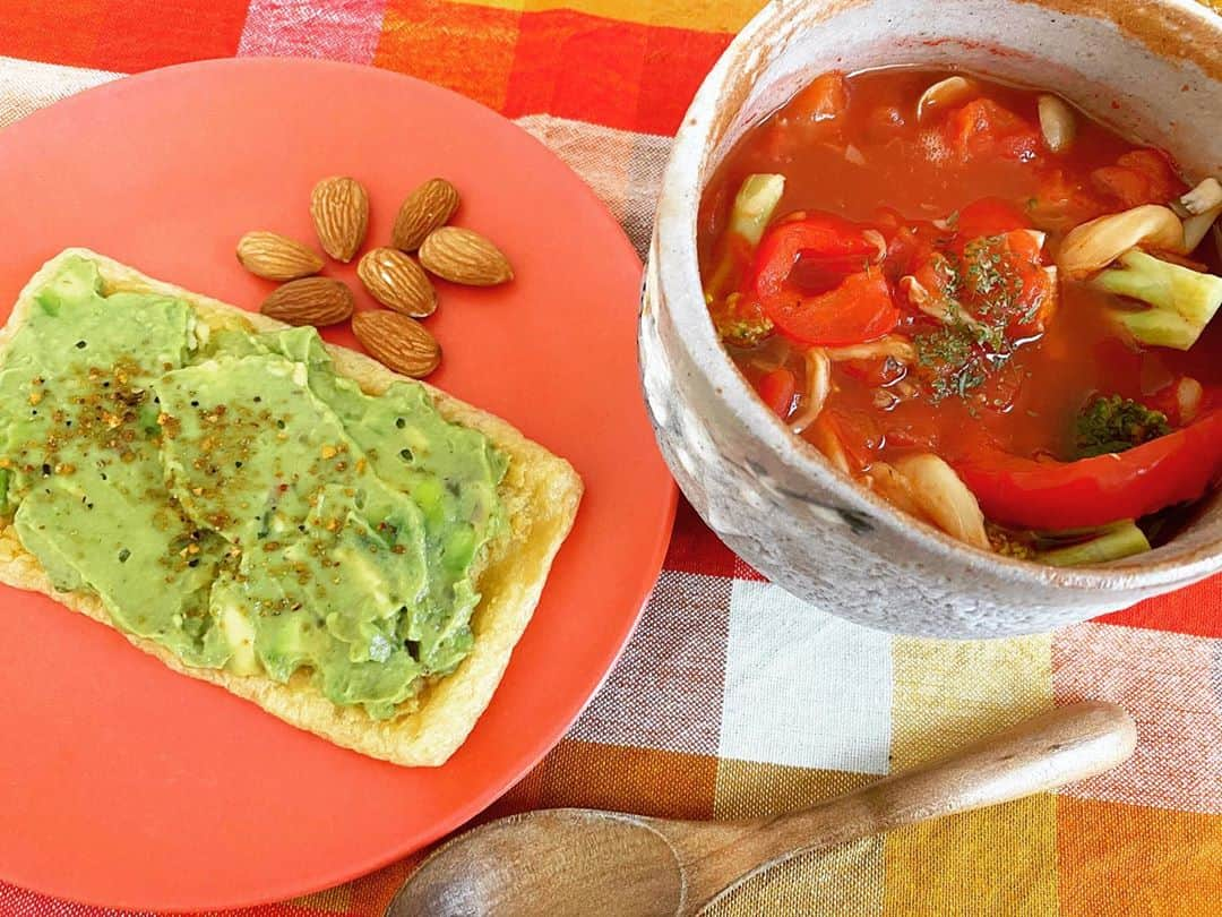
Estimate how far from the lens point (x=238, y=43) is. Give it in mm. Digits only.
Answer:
420
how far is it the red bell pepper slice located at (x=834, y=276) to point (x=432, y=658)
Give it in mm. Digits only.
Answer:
112
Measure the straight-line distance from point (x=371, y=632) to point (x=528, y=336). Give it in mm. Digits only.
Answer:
77
